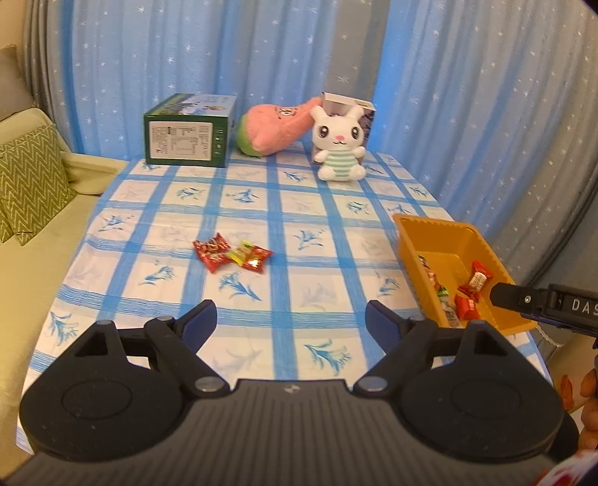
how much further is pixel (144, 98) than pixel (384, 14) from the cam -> 29.1 cm
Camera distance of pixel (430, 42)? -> 66.5 cm
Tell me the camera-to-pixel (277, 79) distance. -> 84.9 cm
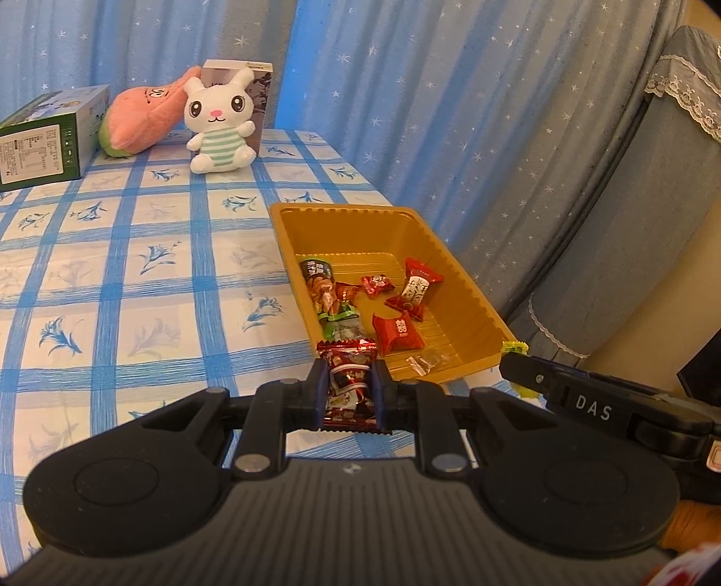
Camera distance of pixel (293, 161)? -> 66.1 cm
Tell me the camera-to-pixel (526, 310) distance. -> 126.1 cm
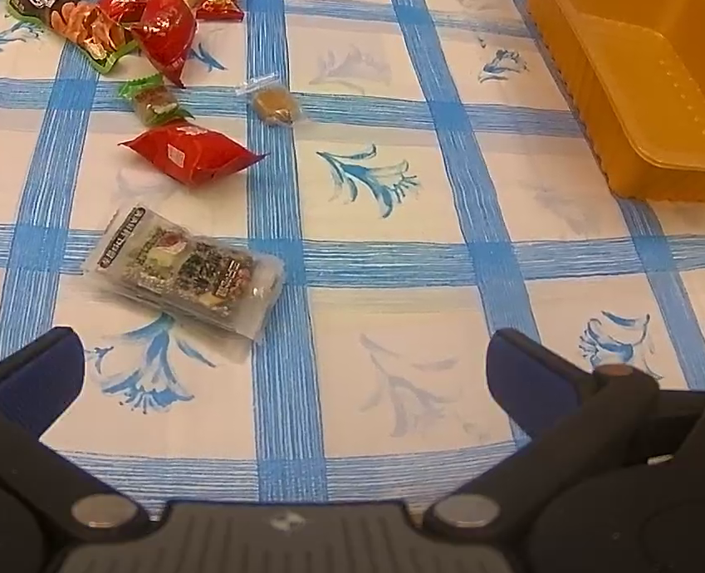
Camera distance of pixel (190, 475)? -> 24.6 cm
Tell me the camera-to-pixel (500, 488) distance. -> 7.1 cm
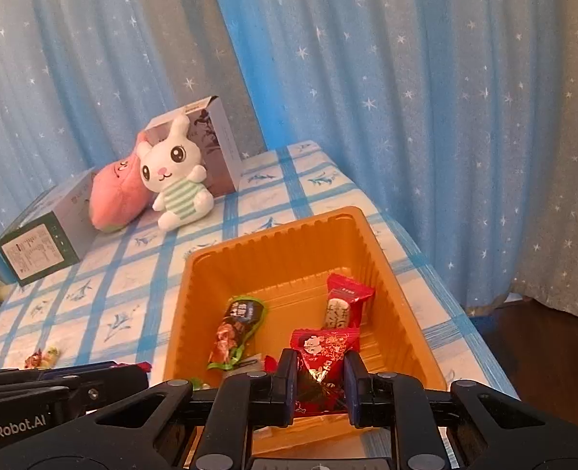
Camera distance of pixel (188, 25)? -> 70.5 cm
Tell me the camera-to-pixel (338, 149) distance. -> 88.7 cm
